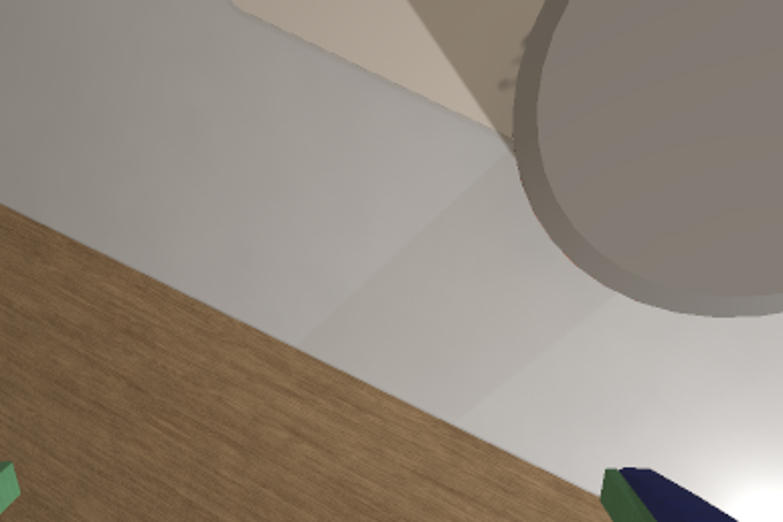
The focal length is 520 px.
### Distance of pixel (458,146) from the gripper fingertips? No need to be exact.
0.16m

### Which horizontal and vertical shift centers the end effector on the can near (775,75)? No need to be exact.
right 0.07m; up 0.06m

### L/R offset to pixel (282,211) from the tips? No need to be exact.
left 0.03m

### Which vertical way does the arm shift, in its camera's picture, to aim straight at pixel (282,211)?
up

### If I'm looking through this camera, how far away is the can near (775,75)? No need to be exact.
0.07m

